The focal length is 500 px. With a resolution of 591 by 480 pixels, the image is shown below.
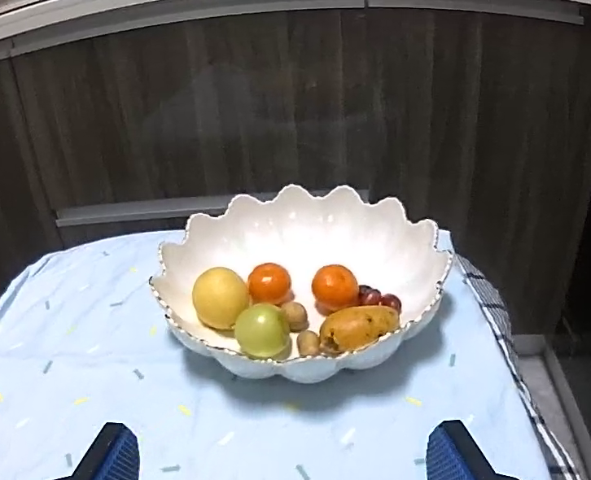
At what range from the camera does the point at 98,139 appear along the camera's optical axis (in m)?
0.810

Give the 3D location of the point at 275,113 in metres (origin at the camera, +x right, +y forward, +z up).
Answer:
(-0.031, 0.784, 0.202)

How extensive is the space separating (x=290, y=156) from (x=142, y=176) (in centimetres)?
26.0

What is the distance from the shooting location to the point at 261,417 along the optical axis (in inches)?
15.47

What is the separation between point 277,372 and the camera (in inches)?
14.92

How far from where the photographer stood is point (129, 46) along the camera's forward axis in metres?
0.727

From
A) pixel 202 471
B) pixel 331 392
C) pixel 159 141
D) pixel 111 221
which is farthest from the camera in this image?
pixel 111 221

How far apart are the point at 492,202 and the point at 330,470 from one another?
0.644 metres

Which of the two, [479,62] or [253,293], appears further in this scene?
[479,62]

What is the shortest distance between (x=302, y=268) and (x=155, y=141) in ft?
1.305

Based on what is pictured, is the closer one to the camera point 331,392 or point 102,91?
point 331,392

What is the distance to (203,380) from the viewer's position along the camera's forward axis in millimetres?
433

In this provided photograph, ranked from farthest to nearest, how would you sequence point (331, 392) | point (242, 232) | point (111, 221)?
point (111, 221), point (242, 232), point (331, 392)

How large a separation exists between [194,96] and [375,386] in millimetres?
556

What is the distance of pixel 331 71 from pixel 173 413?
21.93 inches

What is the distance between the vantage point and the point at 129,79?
75.5 cm

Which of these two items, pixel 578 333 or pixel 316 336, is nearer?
pixel 316 336

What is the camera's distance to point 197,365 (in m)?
0.449

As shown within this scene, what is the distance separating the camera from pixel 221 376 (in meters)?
0.436

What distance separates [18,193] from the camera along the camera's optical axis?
2.831 ft

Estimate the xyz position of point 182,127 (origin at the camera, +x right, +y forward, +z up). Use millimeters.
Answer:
(-183, 799, 187)

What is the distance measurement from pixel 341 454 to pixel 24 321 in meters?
0.387

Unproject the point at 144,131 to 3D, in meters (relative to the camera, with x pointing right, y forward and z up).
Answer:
(-0.249, 0.803, 0.185)
